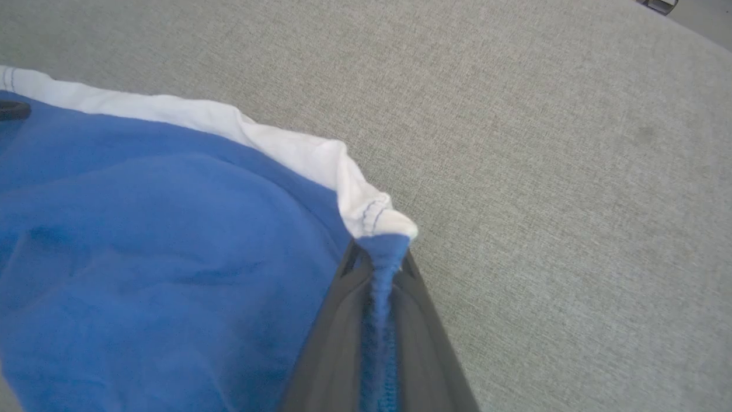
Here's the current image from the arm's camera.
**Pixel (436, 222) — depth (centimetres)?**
14.6 centimetres

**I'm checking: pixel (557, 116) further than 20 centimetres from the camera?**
No

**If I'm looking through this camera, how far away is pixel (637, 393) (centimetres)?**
12.9 centimetres

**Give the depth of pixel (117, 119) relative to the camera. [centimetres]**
14.9 centimetres

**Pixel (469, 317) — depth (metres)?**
0.138 metres

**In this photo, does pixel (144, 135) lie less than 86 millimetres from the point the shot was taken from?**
No

